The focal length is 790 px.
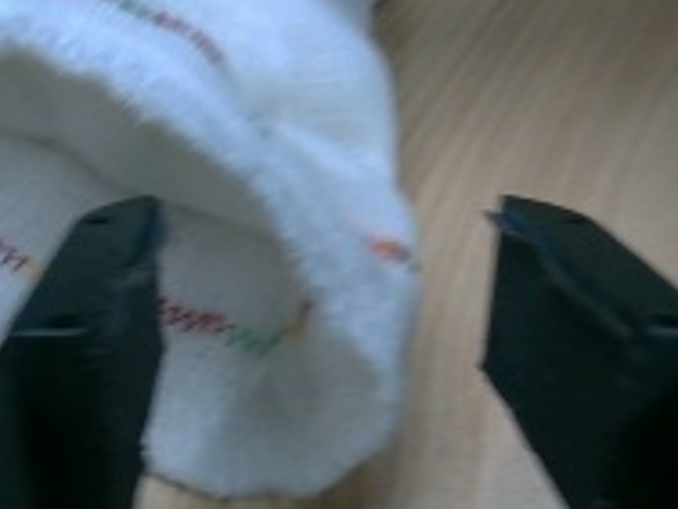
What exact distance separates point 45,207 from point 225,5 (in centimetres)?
4.6

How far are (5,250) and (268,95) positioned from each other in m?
0.05

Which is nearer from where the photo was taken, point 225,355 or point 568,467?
point 568,467

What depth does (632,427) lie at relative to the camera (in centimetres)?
7.7

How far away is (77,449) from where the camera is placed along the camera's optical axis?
0.240 ft

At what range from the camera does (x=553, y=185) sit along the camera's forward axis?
169 mm

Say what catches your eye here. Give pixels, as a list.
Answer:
- cloth [232, 211]

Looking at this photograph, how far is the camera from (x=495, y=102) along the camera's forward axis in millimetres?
180

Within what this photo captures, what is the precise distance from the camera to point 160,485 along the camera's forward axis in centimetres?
12.2

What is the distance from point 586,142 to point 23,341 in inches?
5.47

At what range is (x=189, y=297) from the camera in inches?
4.61

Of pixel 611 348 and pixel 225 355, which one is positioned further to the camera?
pixel 225 355

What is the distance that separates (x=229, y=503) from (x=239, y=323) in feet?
0.10

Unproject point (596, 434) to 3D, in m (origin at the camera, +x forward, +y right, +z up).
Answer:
(0.081, 0.026, -0.018)

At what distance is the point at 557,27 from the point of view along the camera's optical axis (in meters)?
0.20

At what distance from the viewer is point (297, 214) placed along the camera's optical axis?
0.10 metres

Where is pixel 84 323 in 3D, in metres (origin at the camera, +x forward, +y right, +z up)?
(0.073, -0.024, -0.007)
